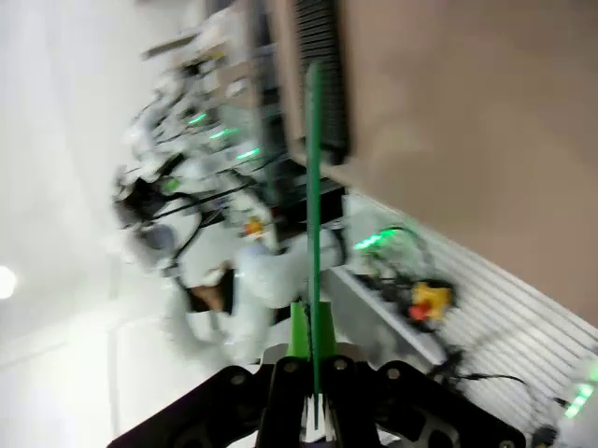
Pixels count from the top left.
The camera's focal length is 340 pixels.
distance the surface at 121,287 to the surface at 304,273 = 410 centimetres
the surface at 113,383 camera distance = 261 centimetres
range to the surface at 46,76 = 322 centimetres
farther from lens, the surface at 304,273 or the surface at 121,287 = the surface at 121,287
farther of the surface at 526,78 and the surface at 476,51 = the surface at 476,51
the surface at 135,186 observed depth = 71 centimetres
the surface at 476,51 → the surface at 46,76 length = 499 centimetres
